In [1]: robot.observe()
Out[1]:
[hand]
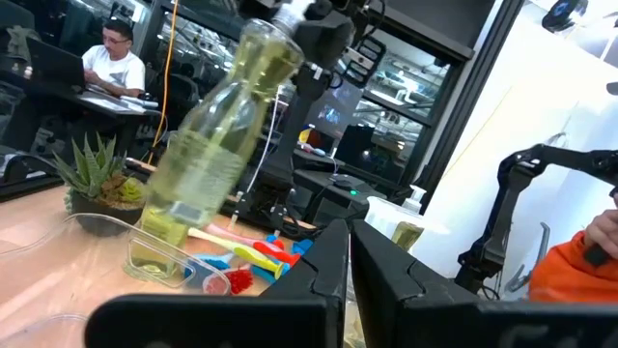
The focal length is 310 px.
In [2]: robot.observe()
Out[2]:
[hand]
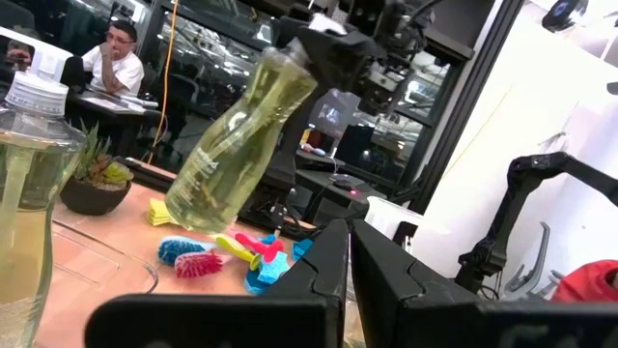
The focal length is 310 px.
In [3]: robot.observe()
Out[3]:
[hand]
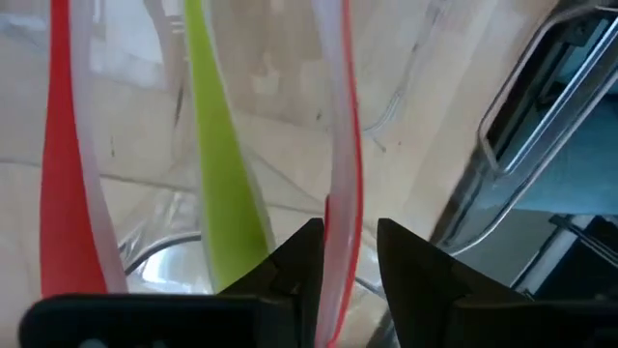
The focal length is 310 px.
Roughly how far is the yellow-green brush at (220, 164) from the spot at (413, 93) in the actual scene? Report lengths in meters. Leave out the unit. 0.159
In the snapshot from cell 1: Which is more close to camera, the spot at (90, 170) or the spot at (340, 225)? spot at (340, 225)
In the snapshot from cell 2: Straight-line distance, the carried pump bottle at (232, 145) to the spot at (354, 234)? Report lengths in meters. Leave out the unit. 0.165
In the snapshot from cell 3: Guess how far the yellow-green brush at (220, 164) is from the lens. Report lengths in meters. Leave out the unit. 0.099
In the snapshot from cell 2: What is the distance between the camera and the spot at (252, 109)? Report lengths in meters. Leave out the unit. 0.250
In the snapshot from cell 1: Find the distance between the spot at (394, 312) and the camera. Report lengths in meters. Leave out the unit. 0.060
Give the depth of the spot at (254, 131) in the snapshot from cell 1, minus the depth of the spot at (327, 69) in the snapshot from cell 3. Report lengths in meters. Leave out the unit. 0.149
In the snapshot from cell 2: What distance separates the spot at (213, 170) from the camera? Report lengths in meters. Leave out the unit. 0.234
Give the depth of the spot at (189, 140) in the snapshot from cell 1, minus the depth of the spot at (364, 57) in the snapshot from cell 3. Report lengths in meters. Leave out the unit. 0.132
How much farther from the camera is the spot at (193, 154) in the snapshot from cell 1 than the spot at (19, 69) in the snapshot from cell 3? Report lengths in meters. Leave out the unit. 0.168
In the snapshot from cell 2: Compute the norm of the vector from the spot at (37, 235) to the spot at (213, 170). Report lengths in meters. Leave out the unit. 0.117
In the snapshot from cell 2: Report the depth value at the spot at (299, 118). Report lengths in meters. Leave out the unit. 0.700
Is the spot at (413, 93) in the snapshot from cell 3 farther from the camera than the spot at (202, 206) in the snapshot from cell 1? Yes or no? No
